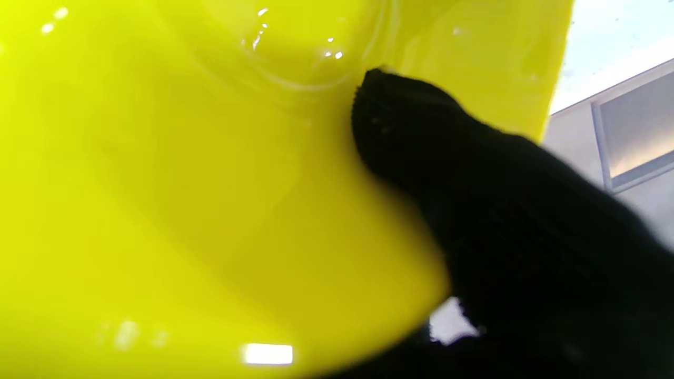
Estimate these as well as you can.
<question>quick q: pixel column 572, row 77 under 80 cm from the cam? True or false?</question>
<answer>true</answer>
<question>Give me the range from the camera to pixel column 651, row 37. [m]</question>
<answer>0.343 m</answer>
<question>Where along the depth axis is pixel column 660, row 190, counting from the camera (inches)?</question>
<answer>15.0 in</answer>
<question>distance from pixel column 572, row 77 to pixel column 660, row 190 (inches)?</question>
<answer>8.0 in</answer>
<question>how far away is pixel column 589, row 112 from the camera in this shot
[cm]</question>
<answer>37.3 cm</answer>
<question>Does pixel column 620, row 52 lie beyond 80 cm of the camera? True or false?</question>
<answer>false</answer>
